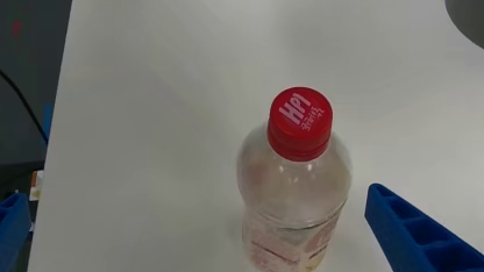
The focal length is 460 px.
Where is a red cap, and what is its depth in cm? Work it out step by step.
Position in the image: (297, 124)
Endpoints: (300, 87), (300, 160)
Span in the image = 160 - 87 = 73 px
True span ≈ 3.6 cm
Distance from the camera = focal length · true span / span in the image = 460 · 3.6 / 73 = 22.7 cm
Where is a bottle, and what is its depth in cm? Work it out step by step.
Position in the image: (292, 184)
Endpoints: (239, 184), (349, 184)
Span in the image = 349 - 239 = 110 px
True span ≈ 6.1 cm
Distance from the camera = focal length · true span / span in the image = 460 · 6.1 / 110 = 25.5 cm
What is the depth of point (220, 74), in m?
0.495
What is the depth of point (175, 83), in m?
0.492
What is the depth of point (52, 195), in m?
0.422
